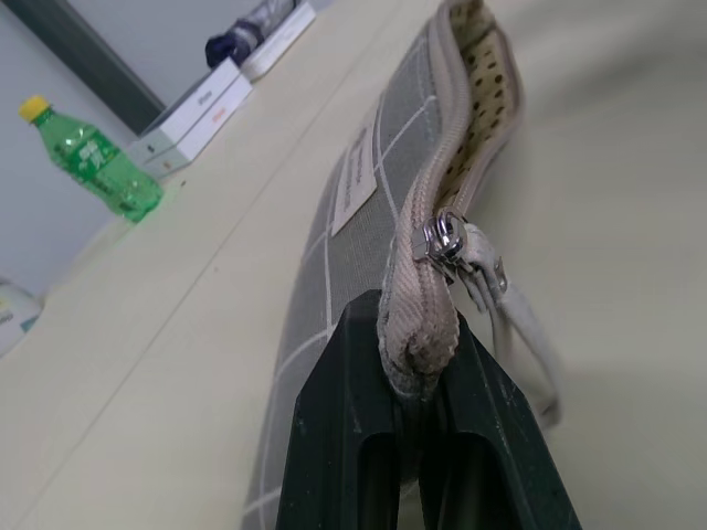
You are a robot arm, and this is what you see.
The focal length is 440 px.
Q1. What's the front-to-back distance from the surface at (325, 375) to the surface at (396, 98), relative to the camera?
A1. Roughly 8.9 cm

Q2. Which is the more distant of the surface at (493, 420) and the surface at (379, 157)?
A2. The surface at (379, 157)

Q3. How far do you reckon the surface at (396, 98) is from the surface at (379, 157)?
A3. Roughly 2.7 cm

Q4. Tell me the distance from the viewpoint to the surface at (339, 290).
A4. Roughly 12.9 cm

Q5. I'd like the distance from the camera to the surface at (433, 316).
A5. Roughly 6.4 cm

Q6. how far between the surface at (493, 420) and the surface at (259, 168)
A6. Roughly 35.0 cm

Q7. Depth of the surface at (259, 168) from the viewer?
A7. Roughly 37.7 cm

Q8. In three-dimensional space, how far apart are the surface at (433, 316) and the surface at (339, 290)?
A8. Roughly 6.7 cm

